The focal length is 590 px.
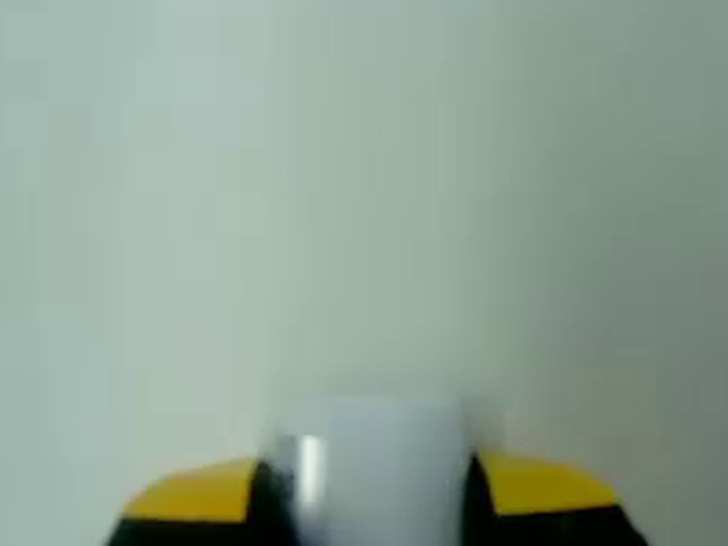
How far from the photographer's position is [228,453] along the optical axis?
5.21 inches

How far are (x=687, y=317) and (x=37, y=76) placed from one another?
0.664 ft

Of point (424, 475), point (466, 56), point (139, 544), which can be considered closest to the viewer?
point (139, 544)

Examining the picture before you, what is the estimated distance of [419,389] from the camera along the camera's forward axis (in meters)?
0.134

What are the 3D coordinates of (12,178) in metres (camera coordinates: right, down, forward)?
(-0.105, -0.025, 0.150)

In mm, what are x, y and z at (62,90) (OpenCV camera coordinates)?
(-93, -53, 156)

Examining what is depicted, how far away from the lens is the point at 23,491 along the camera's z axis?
0.430 ft

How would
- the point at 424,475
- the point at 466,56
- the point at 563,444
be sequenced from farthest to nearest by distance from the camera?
the point at 466,56, the point at 563,444, the point at 424,475

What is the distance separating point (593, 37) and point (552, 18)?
0.014m

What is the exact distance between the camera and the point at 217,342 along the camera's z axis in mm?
138

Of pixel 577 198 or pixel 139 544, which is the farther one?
pixel 577 198

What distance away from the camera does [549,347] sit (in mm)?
134

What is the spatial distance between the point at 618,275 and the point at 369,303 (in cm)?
6.2

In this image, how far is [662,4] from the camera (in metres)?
0.153

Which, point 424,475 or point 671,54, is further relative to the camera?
point 671,54

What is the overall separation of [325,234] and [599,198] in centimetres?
7.1

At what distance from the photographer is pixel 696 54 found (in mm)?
148

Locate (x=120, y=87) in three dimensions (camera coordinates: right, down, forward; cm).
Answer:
(-7.2, -5.3, 15.4)

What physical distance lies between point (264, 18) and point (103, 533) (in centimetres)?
14.9

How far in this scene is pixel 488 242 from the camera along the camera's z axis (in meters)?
0.140

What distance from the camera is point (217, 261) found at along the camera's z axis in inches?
5.60

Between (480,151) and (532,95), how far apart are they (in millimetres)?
23
